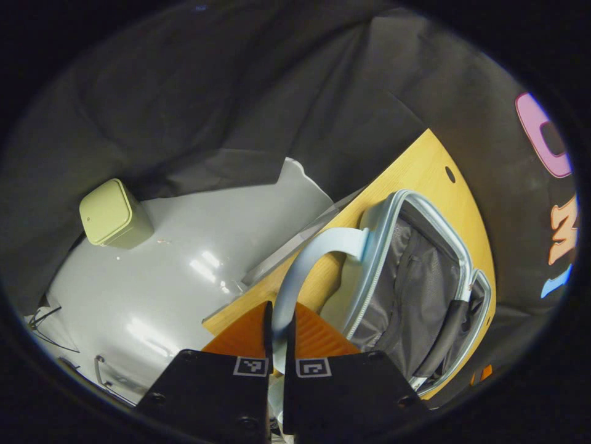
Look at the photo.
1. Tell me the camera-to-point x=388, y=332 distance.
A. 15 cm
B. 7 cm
A
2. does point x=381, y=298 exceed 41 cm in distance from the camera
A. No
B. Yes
A
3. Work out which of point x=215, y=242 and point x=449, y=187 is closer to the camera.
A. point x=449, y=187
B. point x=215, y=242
A
